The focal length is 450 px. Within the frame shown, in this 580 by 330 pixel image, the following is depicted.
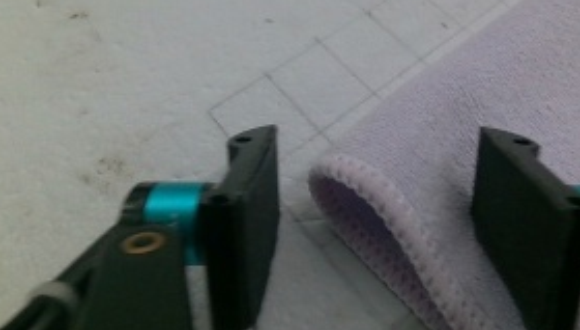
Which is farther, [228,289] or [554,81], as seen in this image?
[554,81]

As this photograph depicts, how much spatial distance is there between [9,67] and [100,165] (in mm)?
44

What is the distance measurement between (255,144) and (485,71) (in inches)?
2.59

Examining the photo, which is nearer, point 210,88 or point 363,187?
point 363,187

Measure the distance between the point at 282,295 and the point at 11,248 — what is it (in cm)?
6.1

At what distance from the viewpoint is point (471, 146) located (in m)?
0.098

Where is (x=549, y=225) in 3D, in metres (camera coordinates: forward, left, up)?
(0.066, -0.040, -0.009)

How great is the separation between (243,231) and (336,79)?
0.069 metres

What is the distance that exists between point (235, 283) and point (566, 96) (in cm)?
9.4

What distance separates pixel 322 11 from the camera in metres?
0.138

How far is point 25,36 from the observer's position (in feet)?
0.442

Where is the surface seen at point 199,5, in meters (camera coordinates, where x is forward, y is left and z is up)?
(0.140, 0.028, 0.050)

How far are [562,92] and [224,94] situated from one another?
8.9 cm

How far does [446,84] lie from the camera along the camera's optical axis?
0.109 meters

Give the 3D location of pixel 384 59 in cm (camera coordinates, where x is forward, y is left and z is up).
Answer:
(12.9, -2.8, 3.1)

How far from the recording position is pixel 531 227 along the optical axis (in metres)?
0.071

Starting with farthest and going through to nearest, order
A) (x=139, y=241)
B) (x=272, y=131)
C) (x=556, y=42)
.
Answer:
1. (x=556, y=42)
2. (x=272, y=131)
3. (x=139, y=241)

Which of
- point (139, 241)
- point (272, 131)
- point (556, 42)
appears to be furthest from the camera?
point (556, 42)

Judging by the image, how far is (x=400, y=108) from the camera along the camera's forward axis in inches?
4.08

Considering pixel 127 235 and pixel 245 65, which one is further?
pixel 245 65

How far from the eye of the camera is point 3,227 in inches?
4.27

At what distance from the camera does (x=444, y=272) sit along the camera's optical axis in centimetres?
8.0

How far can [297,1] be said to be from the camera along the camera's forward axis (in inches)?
5.52
